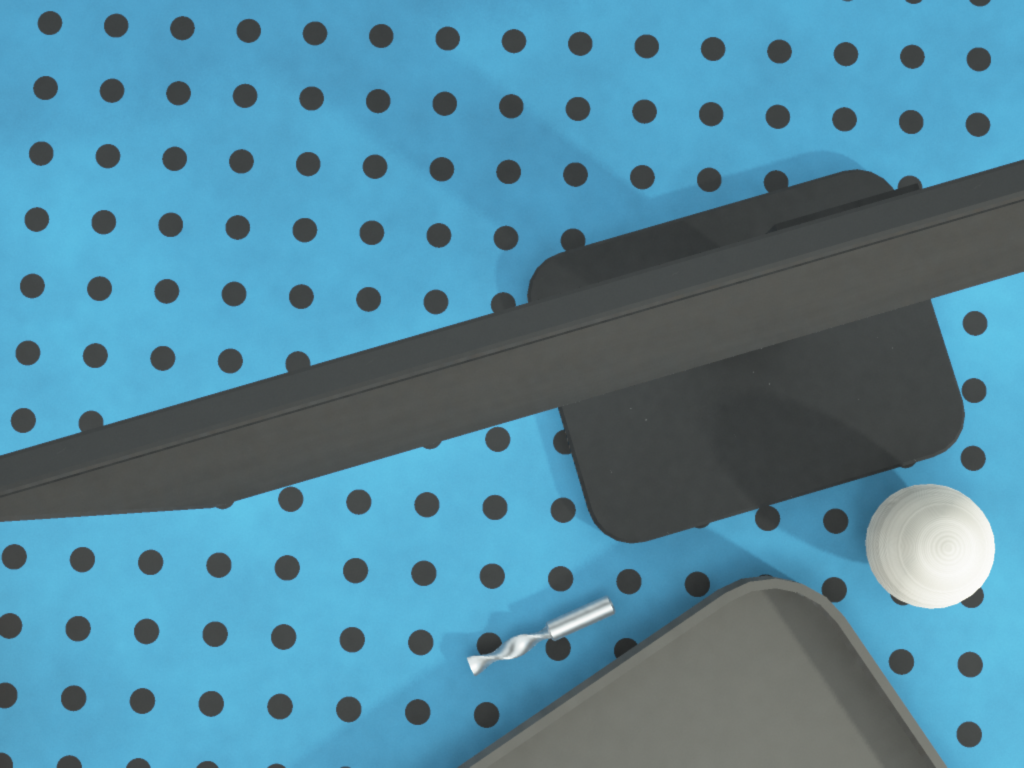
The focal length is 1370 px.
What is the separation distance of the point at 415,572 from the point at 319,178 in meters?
0.23

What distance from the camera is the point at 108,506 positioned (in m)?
0.45

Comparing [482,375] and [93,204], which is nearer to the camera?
[482,375]

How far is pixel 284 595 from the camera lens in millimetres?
773

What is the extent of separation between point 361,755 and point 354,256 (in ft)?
0.92

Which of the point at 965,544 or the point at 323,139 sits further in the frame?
the point at 323,139

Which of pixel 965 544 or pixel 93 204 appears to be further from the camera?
pixel 93 204

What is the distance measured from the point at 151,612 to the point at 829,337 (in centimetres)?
41.2

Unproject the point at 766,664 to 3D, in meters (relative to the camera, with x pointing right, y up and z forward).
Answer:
(0.142, -0.157, 0.767)

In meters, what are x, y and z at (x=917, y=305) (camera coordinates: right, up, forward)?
(0.229, 0.044, 0.775)

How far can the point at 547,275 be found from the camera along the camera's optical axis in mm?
777

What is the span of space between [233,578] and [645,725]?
0.24 metres

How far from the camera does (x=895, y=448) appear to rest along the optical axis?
769 mm

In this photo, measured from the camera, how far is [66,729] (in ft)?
2.52

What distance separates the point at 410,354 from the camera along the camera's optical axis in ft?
1.02

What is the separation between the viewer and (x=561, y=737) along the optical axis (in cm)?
76.4

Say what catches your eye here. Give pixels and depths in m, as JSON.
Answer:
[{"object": "monitor", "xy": [610, 343], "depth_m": 0.384}]

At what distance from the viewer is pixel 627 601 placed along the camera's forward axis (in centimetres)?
77.3
